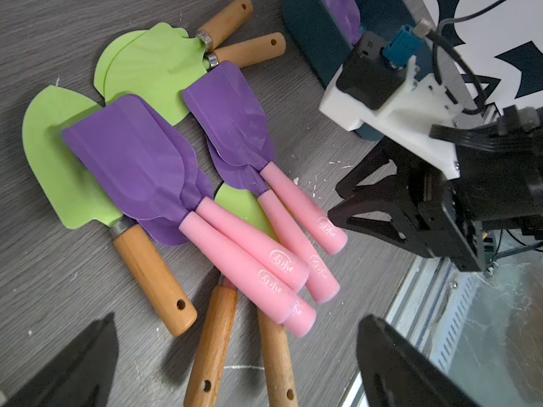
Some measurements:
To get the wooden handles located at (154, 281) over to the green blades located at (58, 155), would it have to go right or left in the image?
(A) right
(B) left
B
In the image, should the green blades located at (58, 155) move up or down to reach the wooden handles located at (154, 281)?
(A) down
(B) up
A
